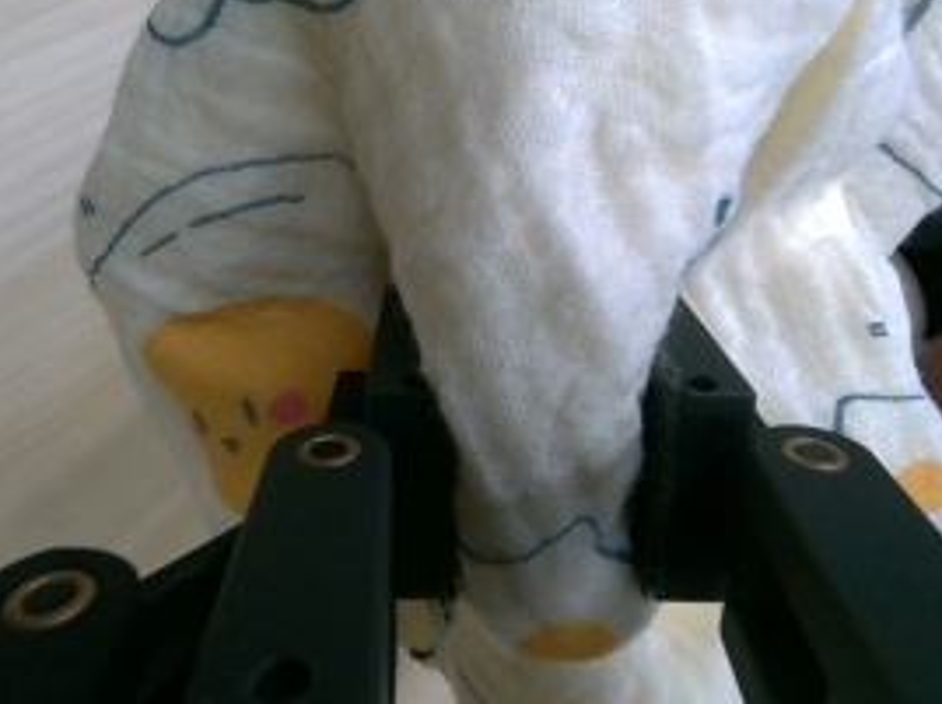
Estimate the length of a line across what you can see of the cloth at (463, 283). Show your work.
Physical size ≈ 11.2 cm
Endpoints: (92, 283), (898, 283)
Size in pixels = 898 - 92 = 806 px
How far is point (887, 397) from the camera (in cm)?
10.2
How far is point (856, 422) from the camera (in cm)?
10.1
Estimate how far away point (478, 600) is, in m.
0.084
